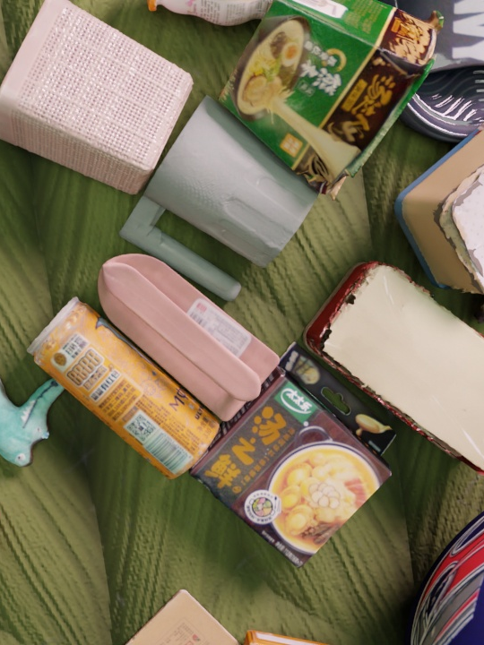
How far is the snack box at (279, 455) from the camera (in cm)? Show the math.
Edge pixels: (329, 376), (220, 500)
Physical size across the view ≈ 12.6 cm
Apparent size = sqrt((329 - 220)^2 + (500 - 376)^2) = 165 px
Focal length ≈ 820 px
Depth = focal length * physical size / apparent size = 820 * 12.6 / 165 = 62.6 cm
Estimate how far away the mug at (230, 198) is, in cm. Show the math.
Edge pixels: (262, 142), (176, 270)
Physical size across the view ≈ 11.3 cm
Apparent size = sqrt((262 - 176)^2 + (270 - 142)^2) = 154 px
Depth = focal length * physical size / apparent size = 820 * 11.3 / 154 = 60.2 cm
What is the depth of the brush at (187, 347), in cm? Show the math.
Edge pixels: (102, 265), (258, 396)
Physical size across the view ≈ 14.9 cm
Apparent size = sqrt((258 - 102)^2 + (396 - 265)^2) = 204 px
Depth = focal length * physical size / apparent size = 820 * 14.9 / 204 = 59.9 cm
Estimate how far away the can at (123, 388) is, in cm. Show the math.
Edge pixels: (50, 321), (202, 456)
Physical size across the view ≈ 15.1 cm
Apparent size = sqrt((202 - 50)^2 + (456 - 321)^2) = 203 px
Depth = focal length * physical size / apparent size = 820 * 15.1 / 203 = 61.0 cm
